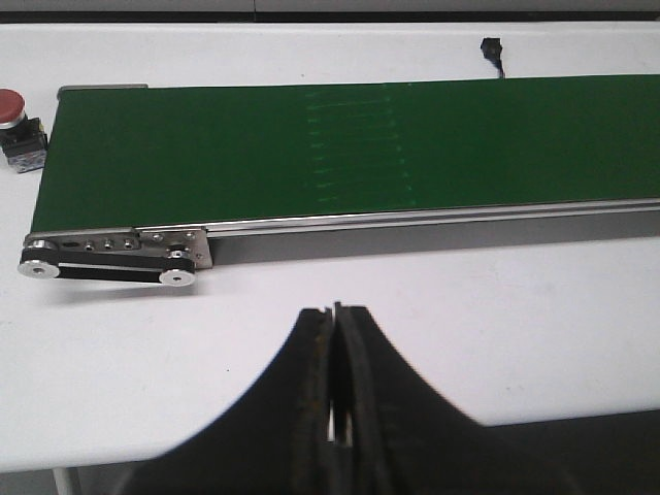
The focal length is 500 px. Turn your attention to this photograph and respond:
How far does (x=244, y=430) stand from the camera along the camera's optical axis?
0.223 feet

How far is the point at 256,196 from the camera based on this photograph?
1.338 ft

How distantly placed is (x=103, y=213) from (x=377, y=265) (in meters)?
0.233

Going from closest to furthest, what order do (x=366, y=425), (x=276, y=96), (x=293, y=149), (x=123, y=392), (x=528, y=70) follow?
(x=366, y=425)
(x=123, y=392)
(x=293, y=149)
(x=276, y=96)
(x=528, y=70)

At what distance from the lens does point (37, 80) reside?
551mm

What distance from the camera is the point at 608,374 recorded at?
16.59 inches

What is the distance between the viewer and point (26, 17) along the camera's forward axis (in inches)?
23.70

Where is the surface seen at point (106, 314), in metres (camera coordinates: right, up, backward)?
(-0.185, -0.074, -0.420)

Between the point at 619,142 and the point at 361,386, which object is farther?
the point at 619,142

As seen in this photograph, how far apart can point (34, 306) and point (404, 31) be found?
507 millimetres

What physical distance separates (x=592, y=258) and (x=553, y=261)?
39 mm

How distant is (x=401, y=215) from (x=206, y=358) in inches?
7.65

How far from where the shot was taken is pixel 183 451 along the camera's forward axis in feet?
0.208

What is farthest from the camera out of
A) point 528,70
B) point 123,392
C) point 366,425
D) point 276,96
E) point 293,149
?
point 528,70

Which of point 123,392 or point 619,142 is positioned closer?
point 123,392

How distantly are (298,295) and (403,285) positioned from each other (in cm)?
9.5

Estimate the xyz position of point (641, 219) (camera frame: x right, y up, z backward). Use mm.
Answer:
(310, 5, -509)

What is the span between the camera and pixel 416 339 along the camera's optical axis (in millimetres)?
427

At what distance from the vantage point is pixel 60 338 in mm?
407

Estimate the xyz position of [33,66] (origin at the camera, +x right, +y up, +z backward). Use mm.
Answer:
(-327, 174, -561)

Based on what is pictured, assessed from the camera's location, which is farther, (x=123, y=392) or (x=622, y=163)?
(x=622, y=163)

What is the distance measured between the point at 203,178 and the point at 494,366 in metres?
0.284

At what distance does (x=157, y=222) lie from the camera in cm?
39.0
